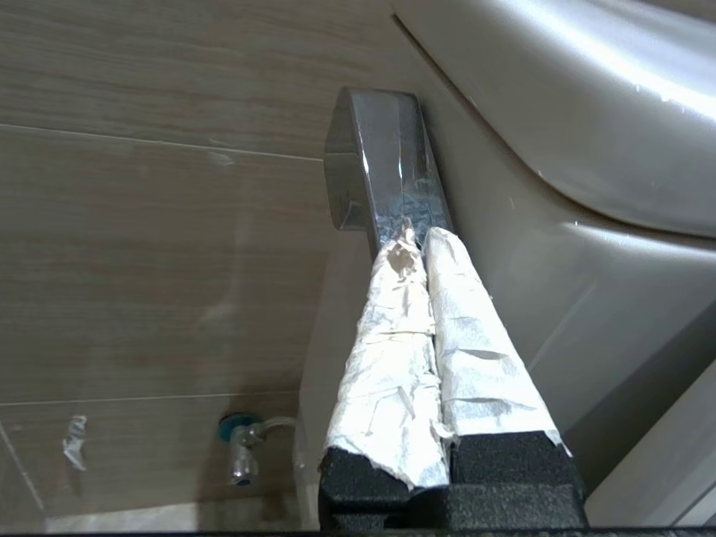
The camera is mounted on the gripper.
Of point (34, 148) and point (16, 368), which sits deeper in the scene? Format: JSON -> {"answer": "point (16, 368)"}
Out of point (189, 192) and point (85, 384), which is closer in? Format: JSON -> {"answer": "point (189, 192)"}
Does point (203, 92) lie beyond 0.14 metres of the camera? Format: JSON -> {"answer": true}
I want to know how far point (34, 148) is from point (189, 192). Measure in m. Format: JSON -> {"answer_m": 0.102}
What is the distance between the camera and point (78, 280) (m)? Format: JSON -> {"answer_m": 0.418}
